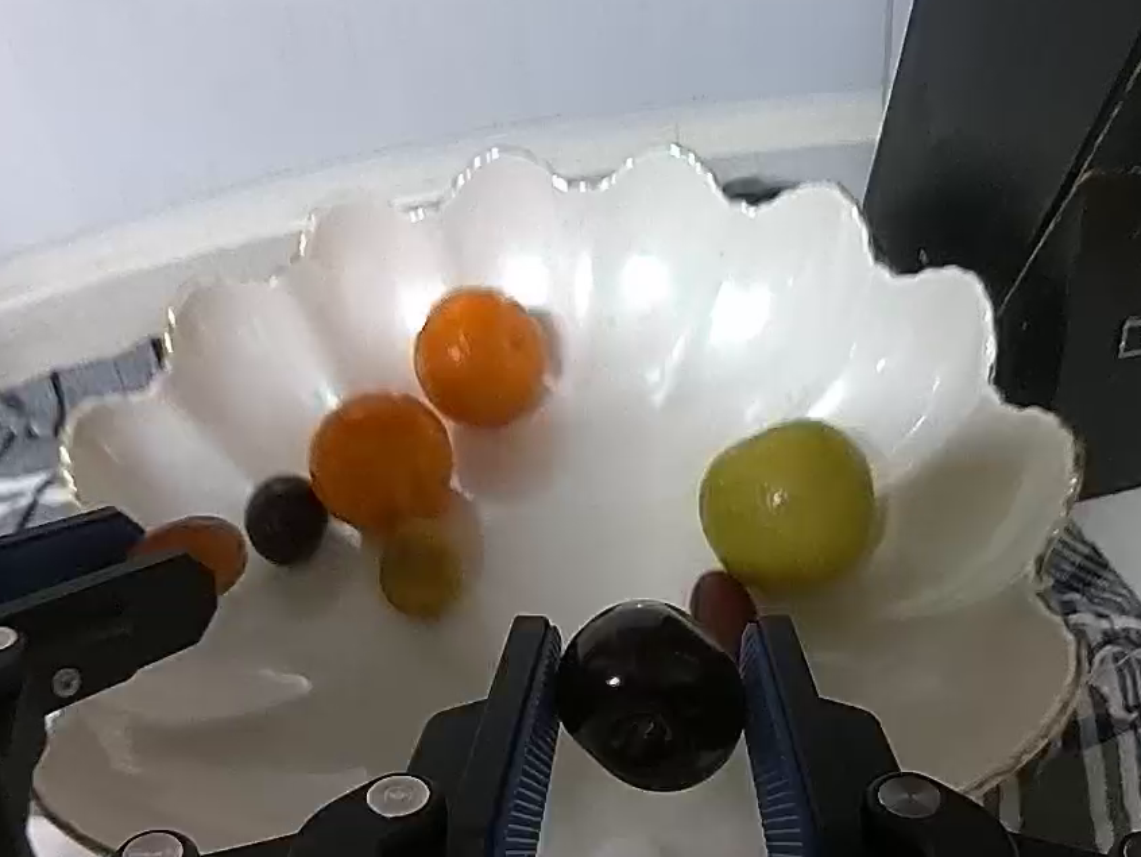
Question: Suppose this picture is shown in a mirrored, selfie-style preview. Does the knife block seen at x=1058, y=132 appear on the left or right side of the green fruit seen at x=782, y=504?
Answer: left

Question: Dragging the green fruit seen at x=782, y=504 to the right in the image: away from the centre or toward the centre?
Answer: away from the centre

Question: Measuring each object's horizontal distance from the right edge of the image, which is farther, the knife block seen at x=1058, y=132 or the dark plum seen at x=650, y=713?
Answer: the dark plum

